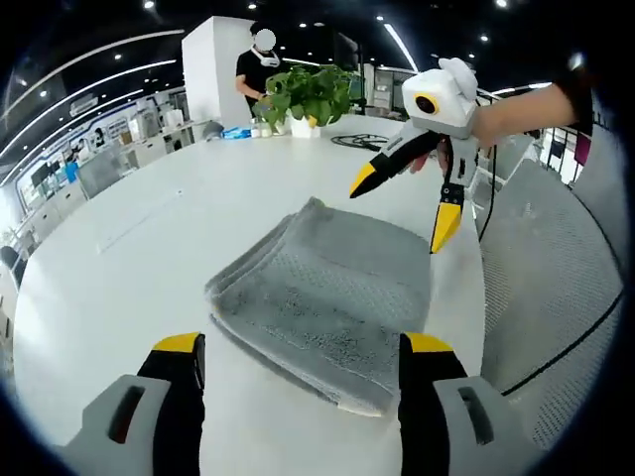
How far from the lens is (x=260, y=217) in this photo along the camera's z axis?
1.002 feet

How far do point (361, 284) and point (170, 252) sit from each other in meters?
0.256

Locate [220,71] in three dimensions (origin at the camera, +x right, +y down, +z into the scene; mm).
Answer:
(-1354, -2566, 2207)

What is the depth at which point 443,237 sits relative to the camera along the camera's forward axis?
16.1 centimetres

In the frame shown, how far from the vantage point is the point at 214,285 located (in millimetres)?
198

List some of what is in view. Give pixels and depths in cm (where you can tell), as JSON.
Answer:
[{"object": "towel", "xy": [327, 297], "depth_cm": 18.6}, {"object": "potted plant", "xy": [310, 94], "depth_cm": 59.0}, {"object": "standing person", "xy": [260, 64], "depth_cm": 116.7}, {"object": "white worktop", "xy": [119, 258]}]

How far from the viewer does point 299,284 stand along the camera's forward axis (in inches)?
7.82

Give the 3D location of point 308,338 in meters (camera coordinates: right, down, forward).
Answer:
(-0.001, 0.079, 0.157)

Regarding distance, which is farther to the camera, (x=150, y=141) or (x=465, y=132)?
(x=150, y=141)

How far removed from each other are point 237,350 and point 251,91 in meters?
1.640

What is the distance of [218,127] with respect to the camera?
888 millimetres

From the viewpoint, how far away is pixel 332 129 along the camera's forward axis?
2.921 ft

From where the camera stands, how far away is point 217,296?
0.187 metres

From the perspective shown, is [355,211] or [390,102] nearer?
[355,211]

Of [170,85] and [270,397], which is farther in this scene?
[170,85]

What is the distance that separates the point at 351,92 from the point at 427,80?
6.203 ft

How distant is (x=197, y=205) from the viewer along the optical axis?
1.157 feet

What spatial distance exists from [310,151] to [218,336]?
55.5 cm
